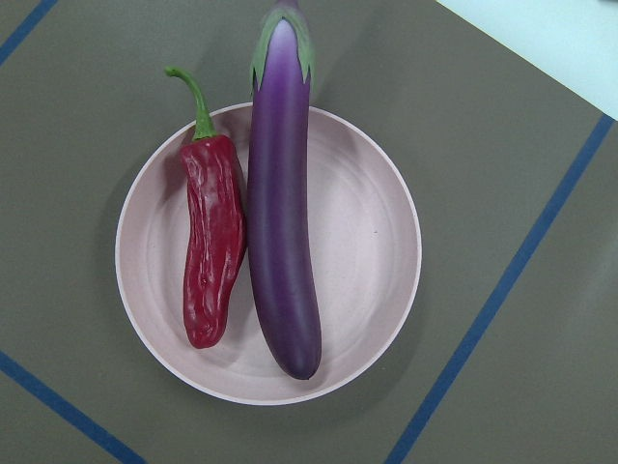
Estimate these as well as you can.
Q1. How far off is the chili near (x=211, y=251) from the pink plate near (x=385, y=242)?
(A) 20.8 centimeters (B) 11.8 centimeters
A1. (B)

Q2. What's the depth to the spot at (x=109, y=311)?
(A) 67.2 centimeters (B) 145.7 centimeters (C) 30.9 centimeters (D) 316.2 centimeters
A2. (C)

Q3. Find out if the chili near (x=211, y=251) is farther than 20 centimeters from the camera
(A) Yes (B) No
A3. (A)

